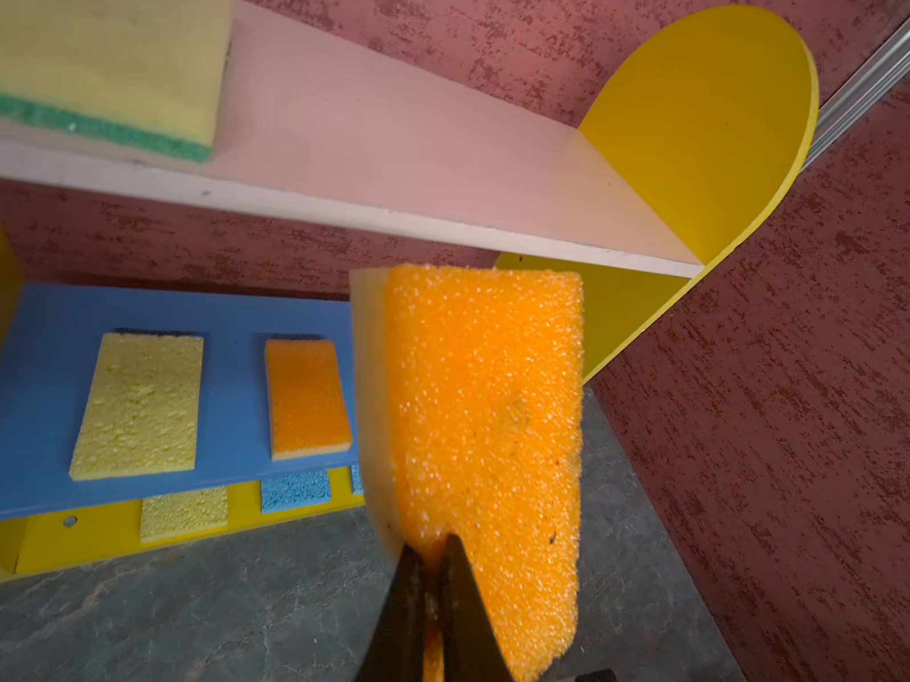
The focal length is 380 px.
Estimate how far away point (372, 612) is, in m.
0.431
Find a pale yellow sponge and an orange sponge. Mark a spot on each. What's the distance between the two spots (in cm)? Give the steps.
Pale yellow sponge: pixel (139, 424), depth ≈ 30.4 cm
Orange sponge: pixel (465, 339), depth ≈ 8.7 cm
Offset across the image ≈ 24.9 cm
Depth offset = 30.4 − 8.7 = 21.7 cm
Distance = √(offset across the image² + depth offset²) = √(24.9² + 21.7²) = 33.0 cm
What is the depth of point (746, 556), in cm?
62.9
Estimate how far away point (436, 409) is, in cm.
8.4
